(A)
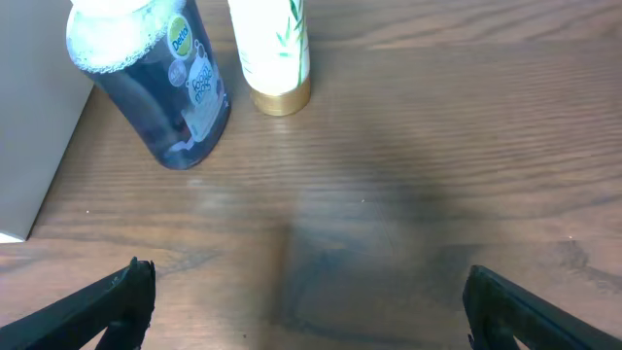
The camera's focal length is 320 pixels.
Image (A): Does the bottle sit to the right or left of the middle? left
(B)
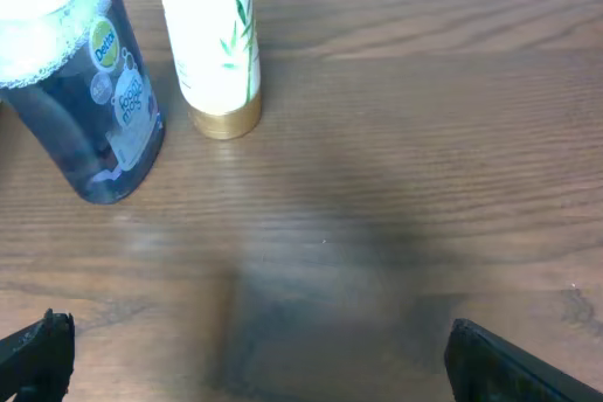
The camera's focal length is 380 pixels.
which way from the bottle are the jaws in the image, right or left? right
